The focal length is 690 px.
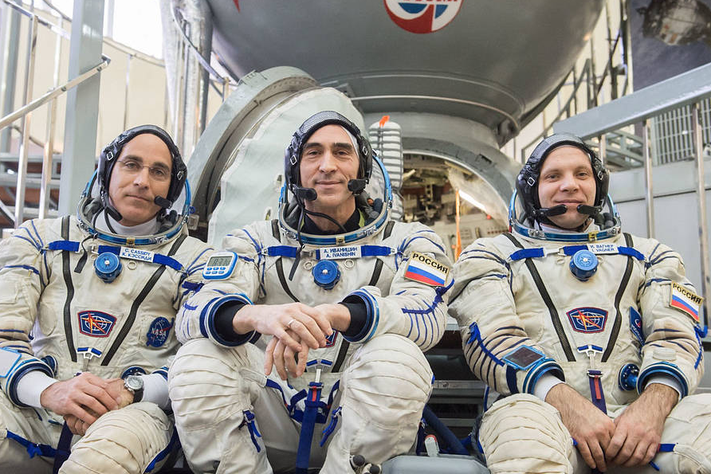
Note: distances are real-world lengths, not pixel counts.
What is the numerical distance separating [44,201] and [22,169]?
0.83 feet

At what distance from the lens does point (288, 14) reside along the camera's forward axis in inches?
152

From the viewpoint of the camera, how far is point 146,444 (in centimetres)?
148

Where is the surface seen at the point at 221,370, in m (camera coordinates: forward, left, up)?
(1.50, 0.29, -0.29)

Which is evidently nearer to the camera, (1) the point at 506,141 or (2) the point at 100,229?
(2) the point at 100,229

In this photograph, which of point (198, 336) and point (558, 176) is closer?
point (198, 336)

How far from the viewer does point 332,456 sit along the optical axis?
1468 mm

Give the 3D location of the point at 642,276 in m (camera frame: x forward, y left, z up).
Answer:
(1.92, -0.79, -0.11)

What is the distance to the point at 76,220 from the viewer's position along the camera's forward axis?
204 centimetres

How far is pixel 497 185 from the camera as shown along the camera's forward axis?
13.2ft

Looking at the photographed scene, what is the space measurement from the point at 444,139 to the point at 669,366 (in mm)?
2574

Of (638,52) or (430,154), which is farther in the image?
(638,52)

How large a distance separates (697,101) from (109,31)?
23.6 ft

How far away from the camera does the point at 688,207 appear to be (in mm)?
3275

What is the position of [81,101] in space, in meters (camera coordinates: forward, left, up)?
(2.99, 1.21, 0.60)

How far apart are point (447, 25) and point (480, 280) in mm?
2273

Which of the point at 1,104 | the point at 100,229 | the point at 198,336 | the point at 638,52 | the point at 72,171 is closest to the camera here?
the point at 198,336

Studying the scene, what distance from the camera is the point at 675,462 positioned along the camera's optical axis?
4.93 ft

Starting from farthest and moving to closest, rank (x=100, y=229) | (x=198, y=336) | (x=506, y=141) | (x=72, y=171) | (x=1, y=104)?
(x=506, y=141) → (x=1, y=104) → (x=72, y=171) → (x=100, y=229) → (x=198, y=336)

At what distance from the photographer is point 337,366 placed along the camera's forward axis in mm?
1768

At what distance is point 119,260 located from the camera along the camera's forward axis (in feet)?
6.31

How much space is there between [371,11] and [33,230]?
2.38 meters

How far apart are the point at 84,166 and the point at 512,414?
222 centimetres
